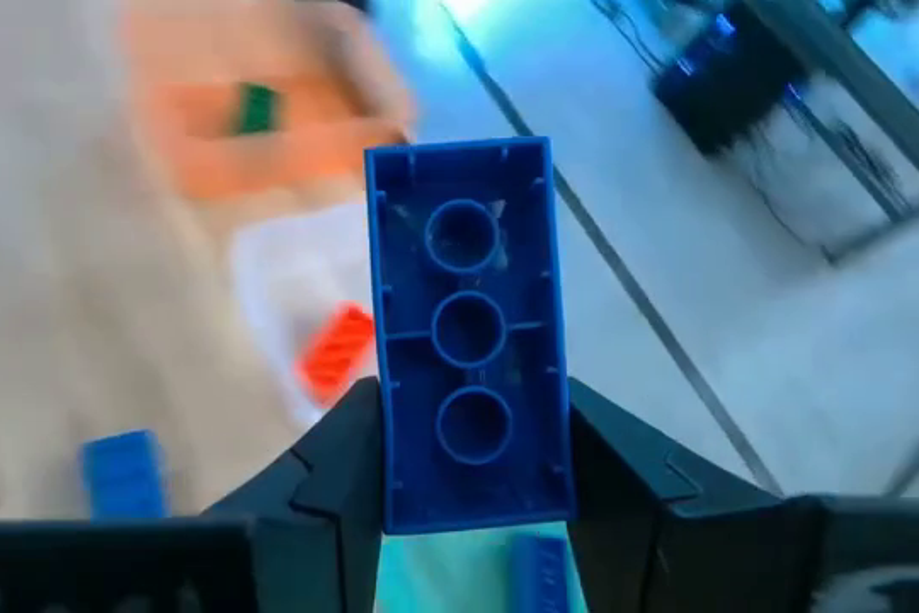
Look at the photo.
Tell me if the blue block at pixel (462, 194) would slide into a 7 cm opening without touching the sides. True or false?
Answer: true
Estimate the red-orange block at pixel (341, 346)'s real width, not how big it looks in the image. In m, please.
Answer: Probably around 0.034 m.
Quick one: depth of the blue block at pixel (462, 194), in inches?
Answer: Depth: 4.0 in.
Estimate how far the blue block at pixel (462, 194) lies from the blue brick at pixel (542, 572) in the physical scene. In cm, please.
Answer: Just about 31.2 cm.
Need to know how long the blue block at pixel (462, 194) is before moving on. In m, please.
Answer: 0.064 m, roughly.
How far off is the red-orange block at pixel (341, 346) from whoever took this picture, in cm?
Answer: Close to 35.4 cm.
